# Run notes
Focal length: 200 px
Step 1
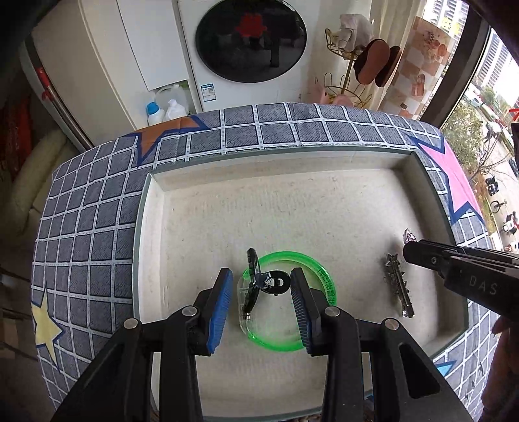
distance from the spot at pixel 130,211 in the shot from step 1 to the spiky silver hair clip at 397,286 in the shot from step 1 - 285mm
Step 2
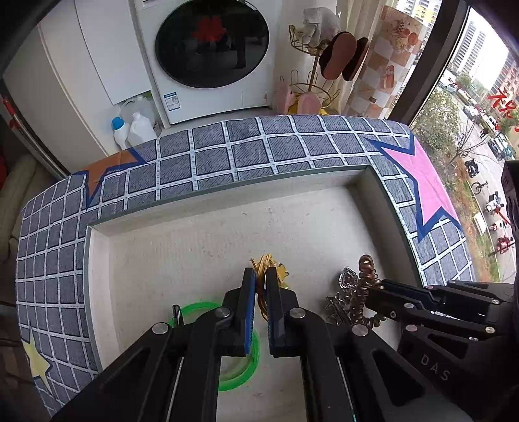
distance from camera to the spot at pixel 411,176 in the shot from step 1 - 188mm
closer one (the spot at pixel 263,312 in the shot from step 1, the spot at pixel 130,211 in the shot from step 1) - the spot at pixel 263,312 in the shot from step 1
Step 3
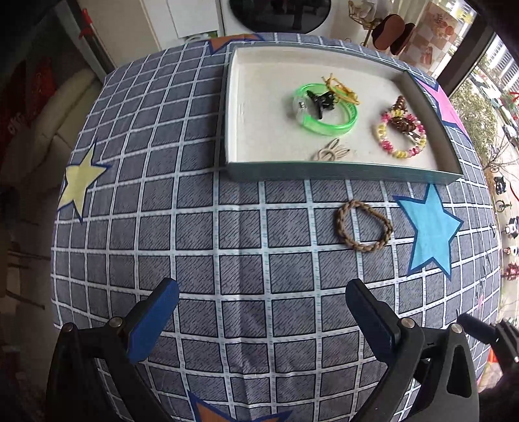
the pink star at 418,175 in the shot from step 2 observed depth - 227mm
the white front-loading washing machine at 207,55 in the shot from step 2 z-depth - 637mm
